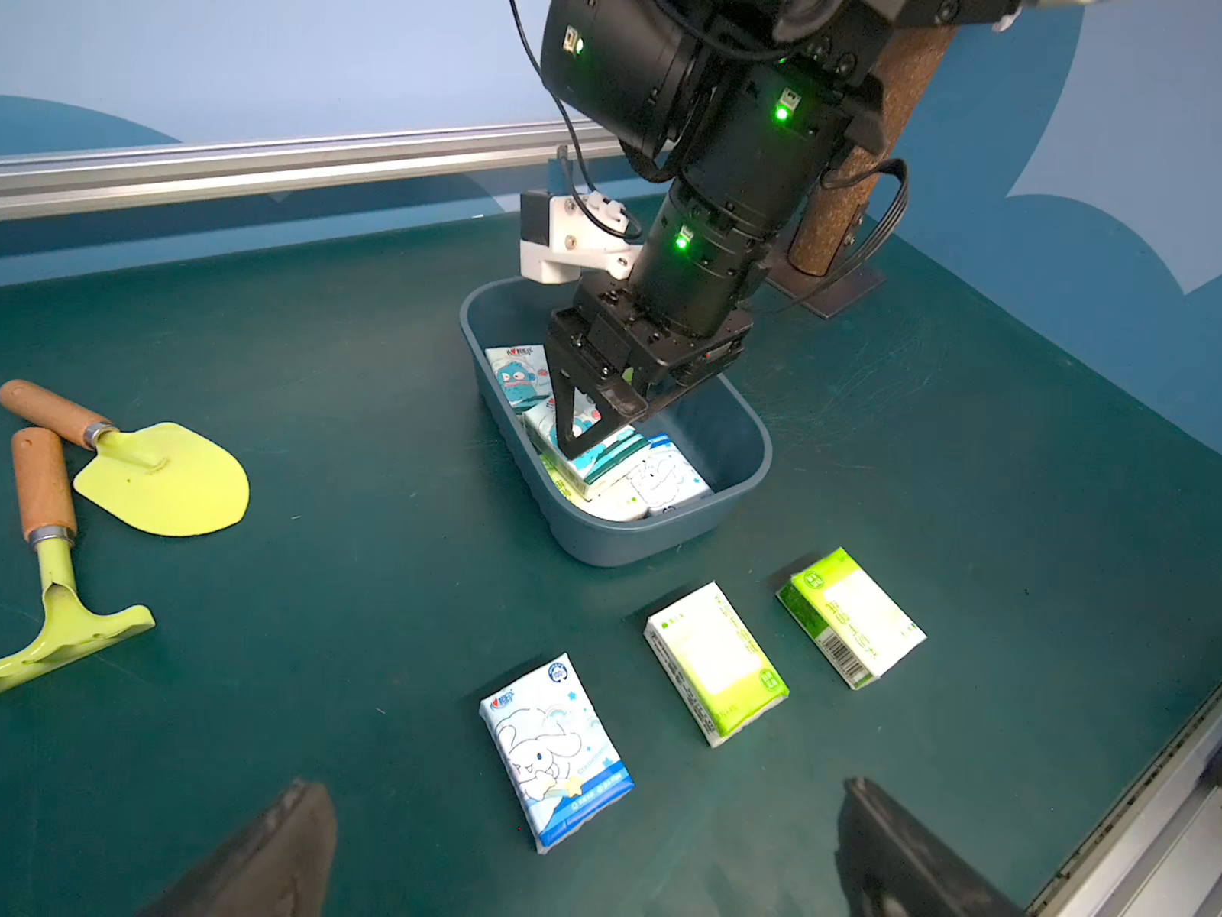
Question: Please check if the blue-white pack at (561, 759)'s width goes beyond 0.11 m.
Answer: Nope

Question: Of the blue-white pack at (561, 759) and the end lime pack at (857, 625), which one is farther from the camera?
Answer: The end lime pack

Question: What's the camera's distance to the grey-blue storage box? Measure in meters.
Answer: 0.389 m

